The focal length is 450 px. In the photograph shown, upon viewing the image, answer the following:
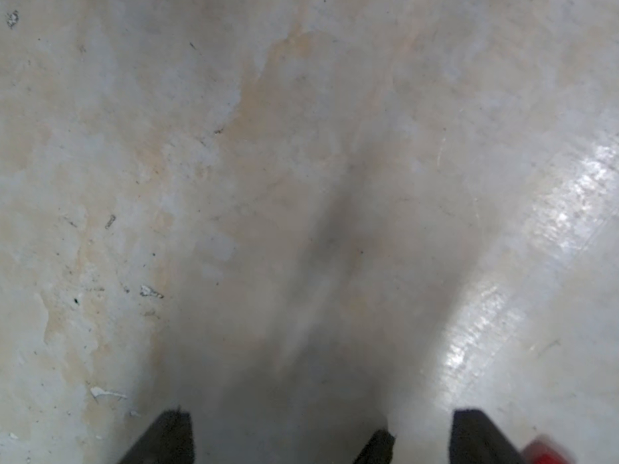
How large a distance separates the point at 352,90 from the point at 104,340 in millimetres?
165

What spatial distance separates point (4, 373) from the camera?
0.245 metres

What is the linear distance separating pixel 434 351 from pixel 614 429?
73 millimetres

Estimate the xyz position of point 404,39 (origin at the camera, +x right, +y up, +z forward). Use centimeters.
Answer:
(3.3, 6.3, 15.0)

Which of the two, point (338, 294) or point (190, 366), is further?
point (190, 366)

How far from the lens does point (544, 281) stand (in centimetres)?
17.1

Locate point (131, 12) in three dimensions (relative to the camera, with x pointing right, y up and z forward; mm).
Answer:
(-69, 80, 164)

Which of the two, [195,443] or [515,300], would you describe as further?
[195,443]

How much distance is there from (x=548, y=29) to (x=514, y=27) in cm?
1.1

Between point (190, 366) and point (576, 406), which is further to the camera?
point (190, 366)

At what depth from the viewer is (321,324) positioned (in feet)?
0.641

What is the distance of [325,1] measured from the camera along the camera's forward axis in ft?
0.494

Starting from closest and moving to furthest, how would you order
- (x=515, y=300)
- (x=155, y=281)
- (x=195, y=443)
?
(x=515, y=300), (x=155, y=281), (x=195, y=443)

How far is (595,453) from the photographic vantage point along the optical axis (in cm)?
19.1

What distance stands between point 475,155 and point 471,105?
0.66 inches

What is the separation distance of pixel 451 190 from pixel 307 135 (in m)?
0.057

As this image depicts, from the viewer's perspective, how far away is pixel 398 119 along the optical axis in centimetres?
16.0

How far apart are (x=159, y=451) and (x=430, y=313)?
4.97 inches

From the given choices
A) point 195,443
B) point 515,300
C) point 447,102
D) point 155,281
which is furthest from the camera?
point 195,443

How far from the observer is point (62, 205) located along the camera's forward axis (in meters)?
0.201

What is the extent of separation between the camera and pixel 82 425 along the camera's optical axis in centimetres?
24.6

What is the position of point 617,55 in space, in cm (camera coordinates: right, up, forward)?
(9.8, 5.3, 14.1)

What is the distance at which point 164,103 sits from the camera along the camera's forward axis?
17.5cm
